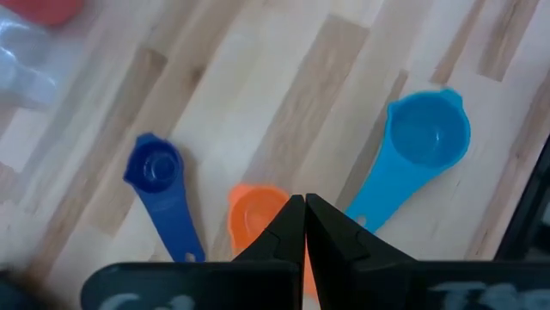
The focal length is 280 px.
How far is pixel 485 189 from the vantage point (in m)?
0.253

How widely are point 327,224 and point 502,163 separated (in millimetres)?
263

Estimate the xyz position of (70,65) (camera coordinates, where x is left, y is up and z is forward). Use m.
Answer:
(0.235, 0.104, 0.311)

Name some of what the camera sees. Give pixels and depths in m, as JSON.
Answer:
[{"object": "light blue cup", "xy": [419, 141], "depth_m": 0.258}, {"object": "dark blue cup", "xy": [159, 182], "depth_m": 0.272}, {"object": "orange cup", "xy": [250, 213], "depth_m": 0.259}]

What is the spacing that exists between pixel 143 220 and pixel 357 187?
0.711ft

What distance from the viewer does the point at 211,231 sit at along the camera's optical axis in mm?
273

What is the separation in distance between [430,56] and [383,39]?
0.048m

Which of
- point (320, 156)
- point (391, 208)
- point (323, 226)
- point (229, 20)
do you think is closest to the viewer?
point (323, 226)

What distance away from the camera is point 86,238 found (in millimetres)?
285

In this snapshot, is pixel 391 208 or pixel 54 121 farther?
pixel 54 121

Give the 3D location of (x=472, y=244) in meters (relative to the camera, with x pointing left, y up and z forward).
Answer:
(-0.176, -0.078, 0.249)

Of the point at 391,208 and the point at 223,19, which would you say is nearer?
the point at 391,208

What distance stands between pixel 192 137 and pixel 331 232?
0.790 ft

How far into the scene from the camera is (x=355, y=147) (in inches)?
10.60

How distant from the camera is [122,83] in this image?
11.90 inches

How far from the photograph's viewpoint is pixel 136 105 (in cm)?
29.7

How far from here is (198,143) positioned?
28.6cm

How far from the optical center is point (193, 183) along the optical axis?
0.281 metres
